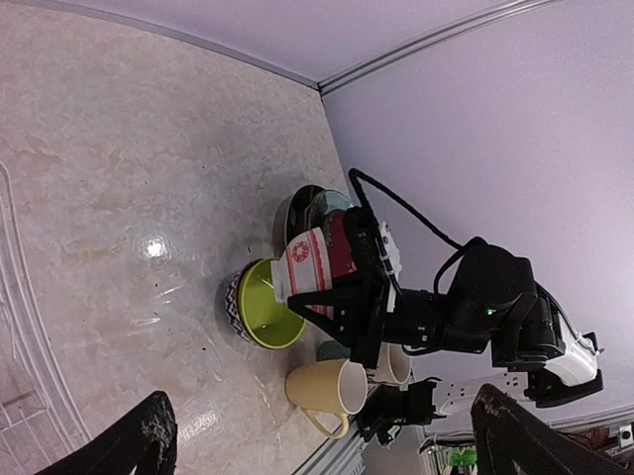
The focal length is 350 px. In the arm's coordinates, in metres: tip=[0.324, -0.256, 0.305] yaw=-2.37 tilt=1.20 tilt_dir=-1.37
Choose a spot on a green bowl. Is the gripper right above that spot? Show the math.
Green bowl: pixel (271, 324)
Going straight down, the gripper lands at: (64, 377)
Gap right in the picture ≈ 0.255 m
Gap up in the picture ≈ 0.101 m
Picture right, in the arm's axes = (cos(yaw), sin(yaw)) = (cos(-2.37), sin(-2.37)) = (-0.717, -0.697)
Picture up, in the arm's axes = (-sin(yaw), cos(yaw)) = (0.697, -0.717)
Move = gap right × picture right + gap up × picture up = 0.255 × (-0.717, -0.697) + 0.101 × (0.697, -0.717) = (-0.112, -0.250) m
Goal = tip + move = (0.324, -0.256) + (-0.112, -0.250) = (0.212, -0.506) m
Distance to move = √((-0.112)² + (-0.250)²) = 0.274 m
Lined up (within 0.02 m)? 0.274 ≥ 0.02, so no
